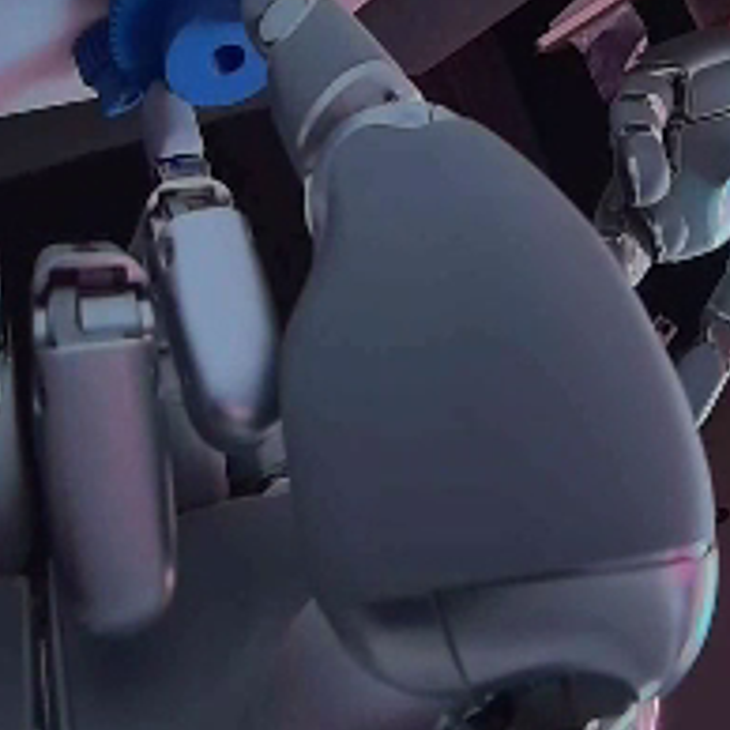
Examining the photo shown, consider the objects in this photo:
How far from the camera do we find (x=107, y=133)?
22.3 centimetres

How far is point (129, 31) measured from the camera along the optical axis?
10.8 cm

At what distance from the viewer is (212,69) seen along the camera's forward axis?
116mm

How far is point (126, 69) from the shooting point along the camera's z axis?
0.384 feet

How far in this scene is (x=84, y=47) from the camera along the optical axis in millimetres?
124
